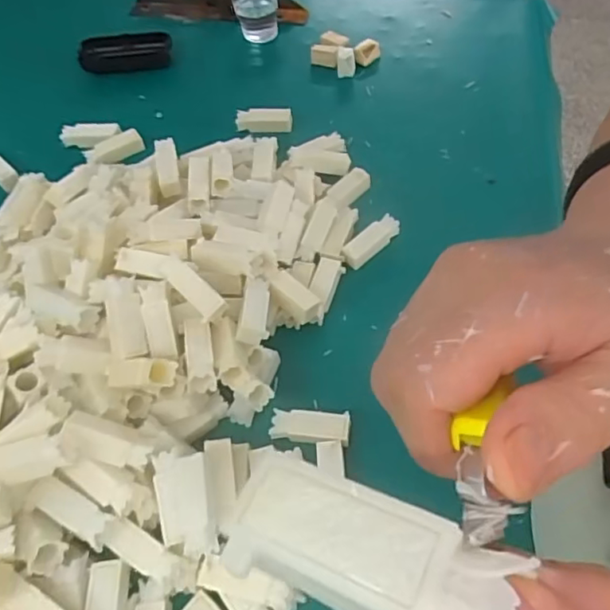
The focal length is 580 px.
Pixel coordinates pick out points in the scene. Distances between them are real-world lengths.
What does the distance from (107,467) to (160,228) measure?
199 mm

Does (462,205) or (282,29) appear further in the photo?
(282,29)

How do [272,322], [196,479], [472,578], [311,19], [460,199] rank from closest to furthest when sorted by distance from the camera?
[472,578] → [196,479] → [272,322] → [460,199] → [311,19]

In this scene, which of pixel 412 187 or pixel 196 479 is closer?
pixel 196 479

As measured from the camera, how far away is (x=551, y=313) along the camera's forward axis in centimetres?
14.2

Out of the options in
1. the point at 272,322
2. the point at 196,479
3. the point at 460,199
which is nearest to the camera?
the point at 196,479

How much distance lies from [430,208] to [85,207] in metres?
0.34

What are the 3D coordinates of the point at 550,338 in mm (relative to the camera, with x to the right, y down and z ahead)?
(63, 8, 144)

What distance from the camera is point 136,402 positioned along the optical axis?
1.549ft

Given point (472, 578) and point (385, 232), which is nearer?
point (472, 578)

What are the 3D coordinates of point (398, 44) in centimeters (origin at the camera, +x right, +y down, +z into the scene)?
(12.1, -33.7, 71.0)

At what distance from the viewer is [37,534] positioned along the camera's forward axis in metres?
0.41

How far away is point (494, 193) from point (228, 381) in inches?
13.14

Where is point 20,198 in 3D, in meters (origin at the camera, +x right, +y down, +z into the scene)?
(-0.269, -0.104, 0.581)

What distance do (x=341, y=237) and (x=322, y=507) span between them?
446 millimetres

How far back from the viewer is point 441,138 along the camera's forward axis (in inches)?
25.03

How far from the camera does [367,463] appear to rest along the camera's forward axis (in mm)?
458

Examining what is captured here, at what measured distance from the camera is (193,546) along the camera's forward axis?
402 millimetres

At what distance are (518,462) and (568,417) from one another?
18 mm

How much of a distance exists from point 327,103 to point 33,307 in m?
0.39

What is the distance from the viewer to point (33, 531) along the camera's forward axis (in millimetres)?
415

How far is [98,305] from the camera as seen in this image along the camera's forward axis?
1.583 feet

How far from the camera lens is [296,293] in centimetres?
50.4
